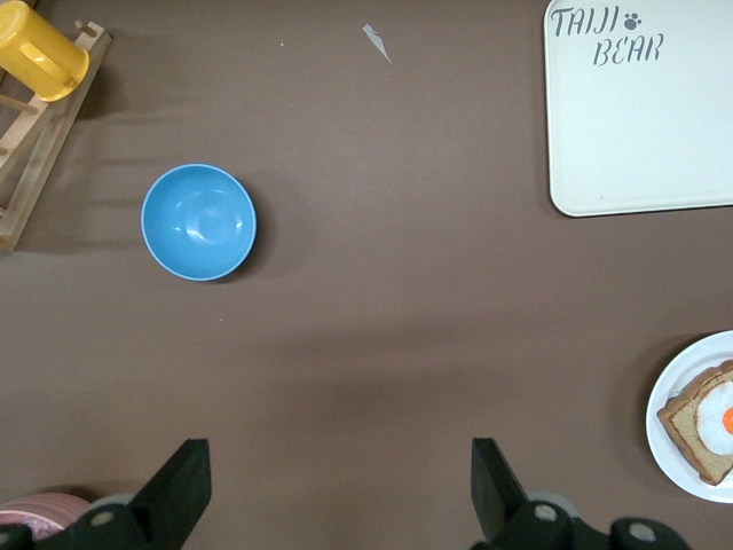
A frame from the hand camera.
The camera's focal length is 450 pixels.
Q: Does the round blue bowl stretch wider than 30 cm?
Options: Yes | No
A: No
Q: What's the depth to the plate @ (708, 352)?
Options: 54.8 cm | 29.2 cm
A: 54.8 cm
